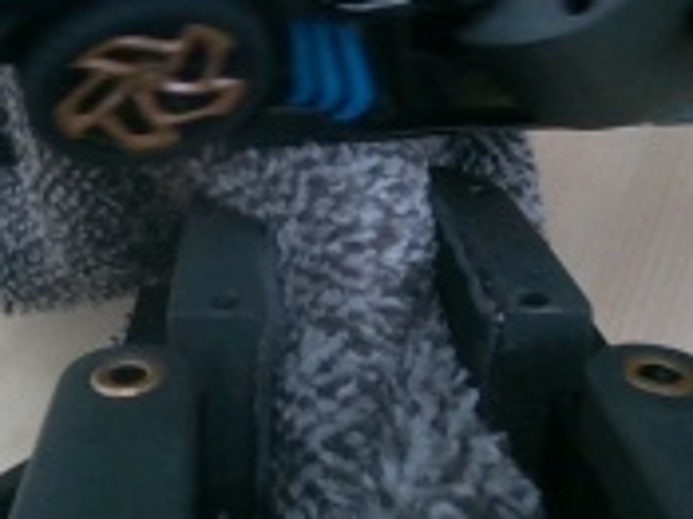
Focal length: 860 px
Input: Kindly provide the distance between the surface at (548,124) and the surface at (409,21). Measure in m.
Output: 0.022 m.
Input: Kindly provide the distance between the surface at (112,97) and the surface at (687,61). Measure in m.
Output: 0.055 m.
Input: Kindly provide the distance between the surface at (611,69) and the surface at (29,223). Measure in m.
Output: 0.076 m.
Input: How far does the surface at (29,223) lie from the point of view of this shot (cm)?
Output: 11.3 cm.
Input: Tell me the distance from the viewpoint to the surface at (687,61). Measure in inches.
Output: 3.4 in.
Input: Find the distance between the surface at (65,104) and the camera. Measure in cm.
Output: 7.4 cm.
